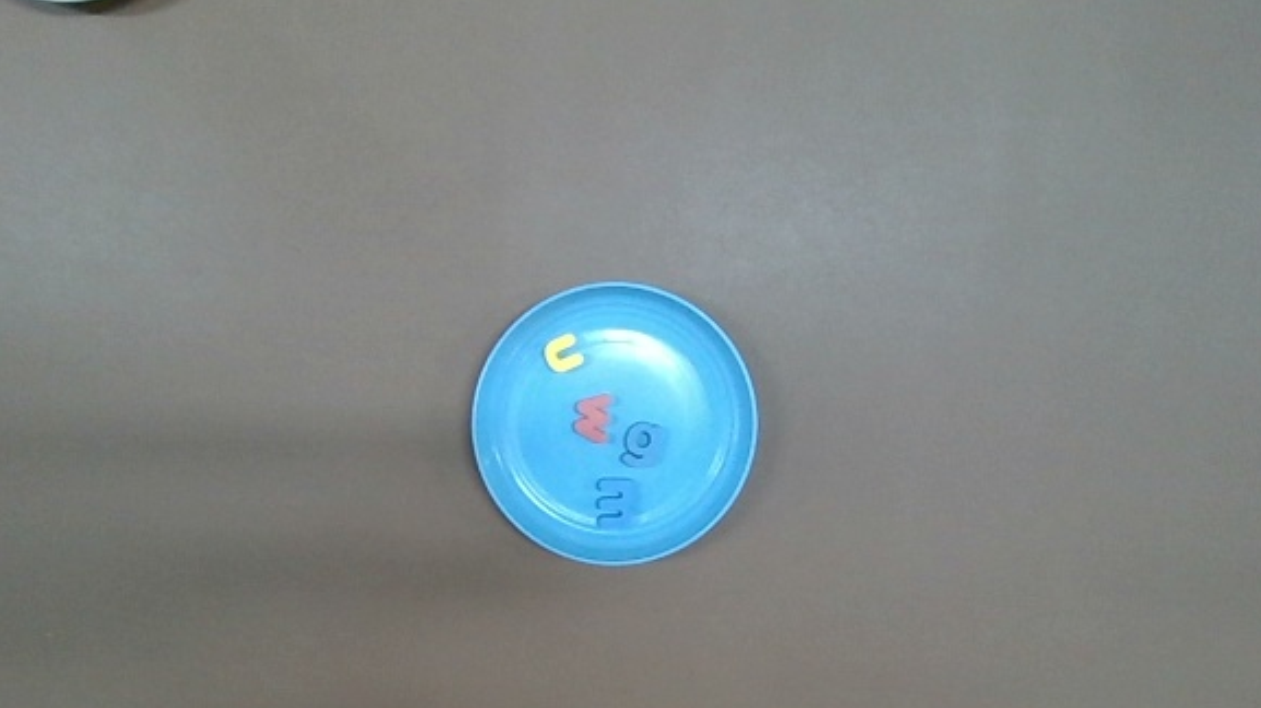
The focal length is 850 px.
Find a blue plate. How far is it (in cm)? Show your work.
Pixel: (516, 473)
Endpoints: (470, 423), (757, 423)
Size in the image = 757 - 470 = 287 px
Real size ≈ 19.8 cm
Depth = focal length * real size / size in the image = 850 * 19.8 / 287 = 58.6 cm
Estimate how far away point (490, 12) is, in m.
0.560
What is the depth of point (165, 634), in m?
0.650
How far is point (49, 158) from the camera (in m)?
0.585
